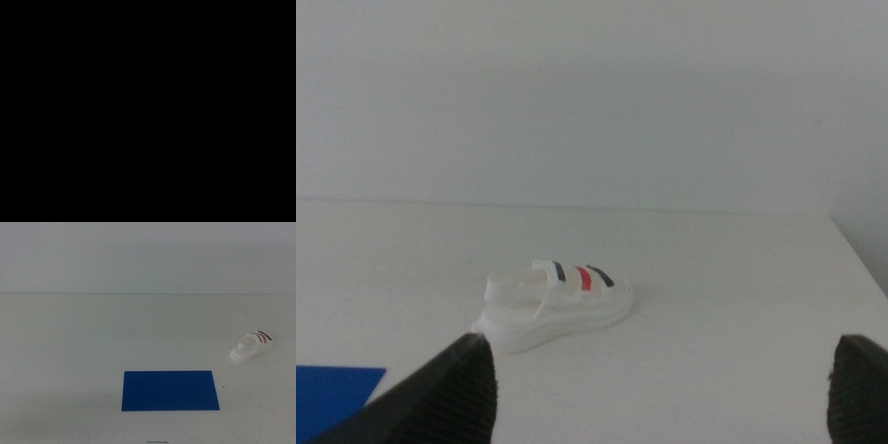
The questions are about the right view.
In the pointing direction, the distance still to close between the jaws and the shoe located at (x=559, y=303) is 276 millimetres.
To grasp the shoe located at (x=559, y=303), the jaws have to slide left.
